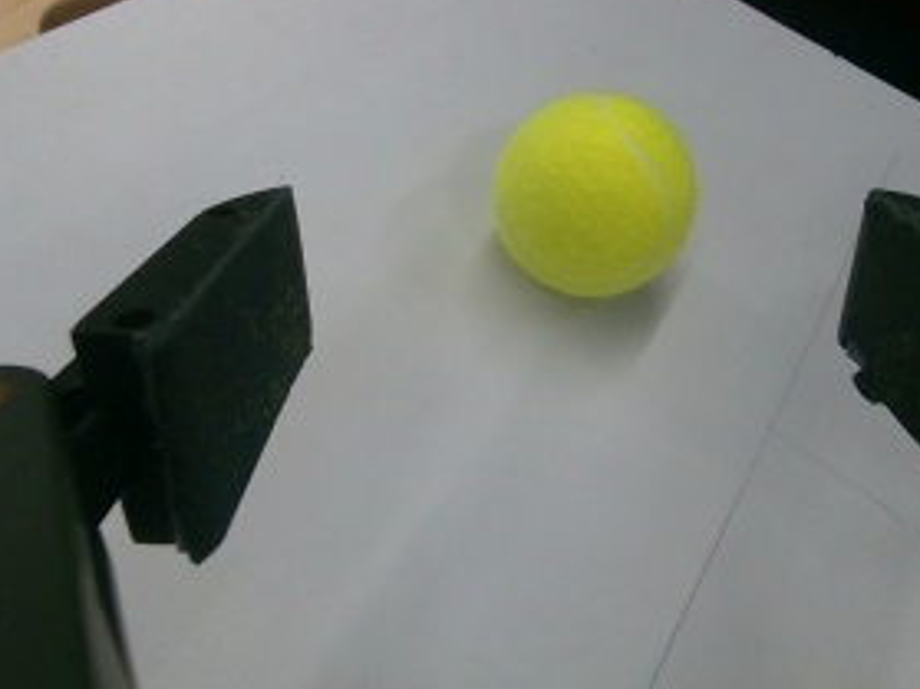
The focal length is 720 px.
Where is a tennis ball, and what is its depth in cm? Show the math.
Location: (595, 169)
Edges: (595, 93), (595, 295)
Size in pixels = 295 − 93 = 202 px
Actual size ≈ 6.2 cm
Depth = focal length × actual size ÷ size in pixels = 720 × 6.2 ÷ 202 = 22.1 cm
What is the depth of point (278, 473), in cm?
19.6
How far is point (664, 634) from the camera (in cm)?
19.5
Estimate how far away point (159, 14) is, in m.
0.294
